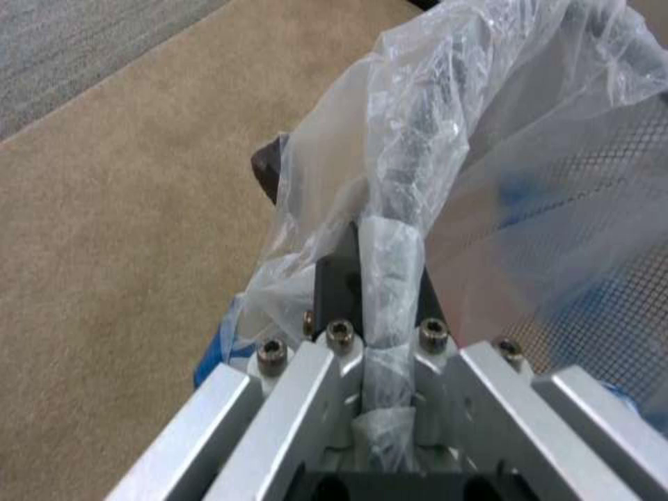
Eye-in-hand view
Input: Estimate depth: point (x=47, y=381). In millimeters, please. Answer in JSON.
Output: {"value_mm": 357}
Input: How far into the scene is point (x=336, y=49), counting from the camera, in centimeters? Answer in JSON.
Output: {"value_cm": 89.3}
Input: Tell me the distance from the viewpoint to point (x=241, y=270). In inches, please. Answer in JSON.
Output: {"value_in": 19.3}
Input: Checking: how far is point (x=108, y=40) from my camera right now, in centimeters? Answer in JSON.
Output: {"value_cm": 64.9}
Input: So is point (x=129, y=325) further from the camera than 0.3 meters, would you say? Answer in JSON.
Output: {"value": true}
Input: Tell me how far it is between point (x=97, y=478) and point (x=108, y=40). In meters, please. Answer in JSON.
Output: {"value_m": 0.607}
